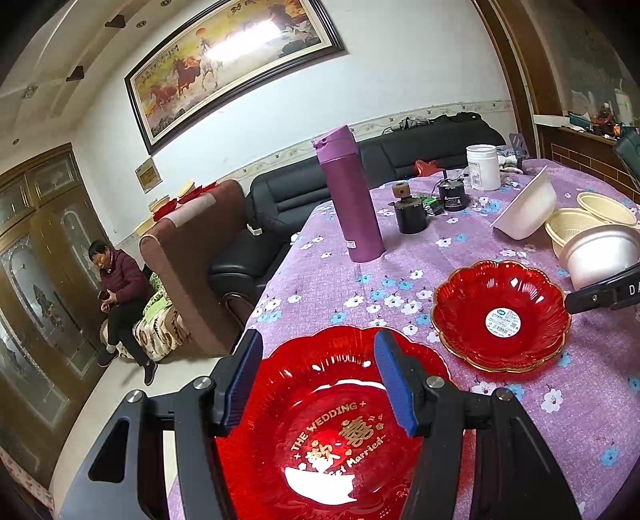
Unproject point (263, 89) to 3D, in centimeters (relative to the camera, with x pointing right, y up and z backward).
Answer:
(-41.2, 133.9, -143.1)

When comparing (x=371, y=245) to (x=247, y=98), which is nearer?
(x=371, y=245)

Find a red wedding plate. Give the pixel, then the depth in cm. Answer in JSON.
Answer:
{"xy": [340, 440], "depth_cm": 17.8}

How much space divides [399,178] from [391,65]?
2.902 feet

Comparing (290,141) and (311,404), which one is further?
(290,141)

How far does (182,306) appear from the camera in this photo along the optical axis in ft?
4.121

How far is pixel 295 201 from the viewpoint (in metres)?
1.598

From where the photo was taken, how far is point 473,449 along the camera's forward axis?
123 mm

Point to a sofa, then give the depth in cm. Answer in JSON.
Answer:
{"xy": [279, 199], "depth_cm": 162.8}

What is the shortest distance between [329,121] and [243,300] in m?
1.358

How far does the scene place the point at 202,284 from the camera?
1.316 meters

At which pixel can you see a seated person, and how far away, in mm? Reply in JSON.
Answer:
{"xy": [120, 288], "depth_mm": 1433}

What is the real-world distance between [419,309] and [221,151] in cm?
199.6

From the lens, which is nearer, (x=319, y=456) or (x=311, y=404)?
(x=319, y=456)

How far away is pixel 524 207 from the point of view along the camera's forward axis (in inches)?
9.51

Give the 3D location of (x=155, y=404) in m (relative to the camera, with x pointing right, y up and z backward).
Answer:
(-0.058, -0.048, -0.063)

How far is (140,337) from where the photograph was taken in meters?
1.490

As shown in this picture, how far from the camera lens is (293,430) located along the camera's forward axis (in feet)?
0.655

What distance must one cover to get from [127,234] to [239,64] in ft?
7.513

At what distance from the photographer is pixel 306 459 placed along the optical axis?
169mm
